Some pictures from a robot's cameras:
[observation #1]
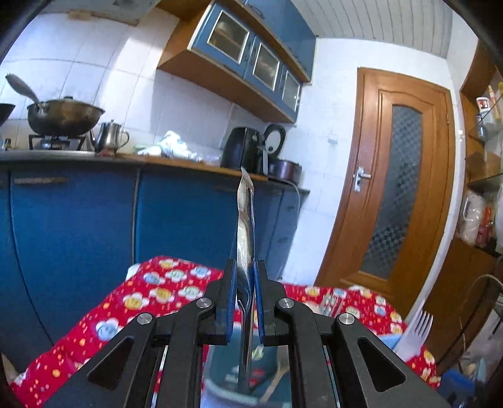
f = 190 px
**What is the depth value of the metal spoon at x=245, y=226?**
4.9in

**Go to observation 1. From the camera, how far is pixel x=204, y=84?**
38.6in

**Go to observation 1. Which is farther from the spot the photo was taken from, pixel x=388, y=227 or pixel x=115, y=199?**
pixel x=388, y=227

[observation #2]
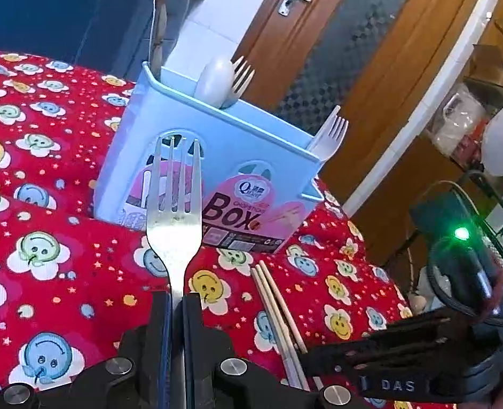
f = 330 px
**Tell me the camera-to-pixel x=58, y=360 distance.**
5.2in

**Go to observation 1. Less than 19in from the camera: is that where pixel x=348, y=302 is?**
yes

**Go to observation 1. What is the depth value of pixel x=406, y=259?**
39.9in

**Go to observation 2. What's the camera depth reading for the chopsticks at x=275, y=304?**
10.2in

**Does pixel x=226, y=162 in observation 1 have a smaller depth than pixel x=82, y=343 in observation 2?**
no

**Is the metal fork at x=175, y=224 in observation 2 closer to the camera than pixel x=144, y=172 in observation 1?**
yes

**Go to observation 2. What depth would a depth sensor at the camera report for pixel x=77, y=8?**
25.7in

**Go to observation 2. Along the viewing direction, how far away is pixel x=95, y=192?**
9.9in

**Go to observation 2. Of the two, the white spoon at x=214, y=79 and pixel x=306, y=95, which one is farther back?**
pixel x=306, y=95

